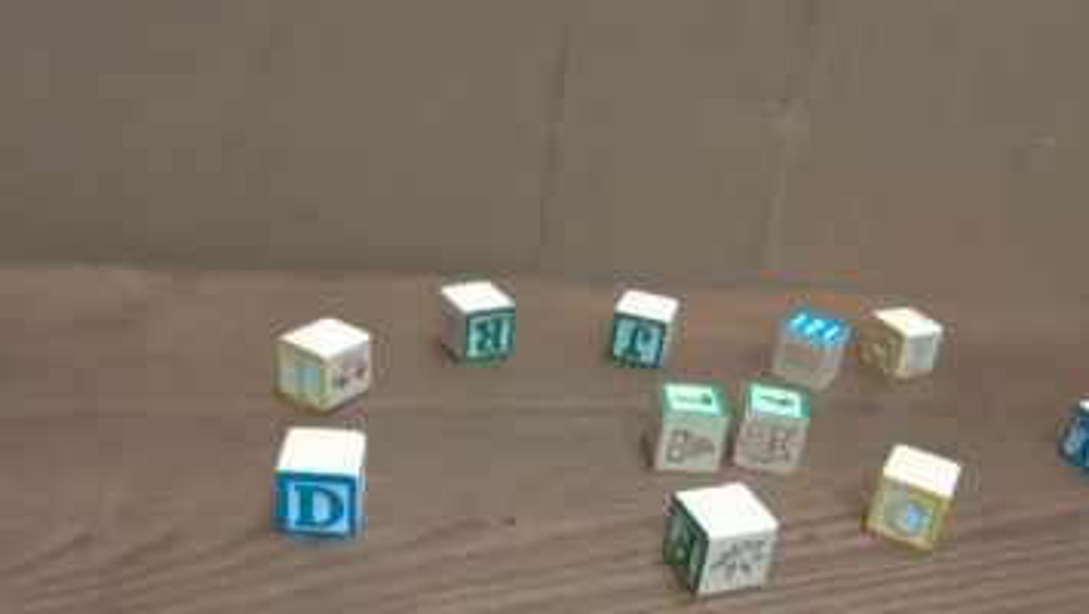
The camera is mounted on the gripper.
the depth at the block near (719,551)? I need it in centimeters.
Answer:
Approximately 37.4 cm.
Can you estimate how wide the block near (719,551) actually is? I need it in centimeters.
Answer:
Close to 4.4 cm.
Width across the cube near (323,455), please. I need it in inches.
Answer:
I'd put it at 1.2 in.
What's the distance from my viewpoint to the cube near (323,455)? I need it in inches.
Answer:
Roughly 14.8 in.
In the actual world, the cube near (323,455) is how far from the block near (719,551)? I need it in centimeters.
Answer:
15.3 cm or so.
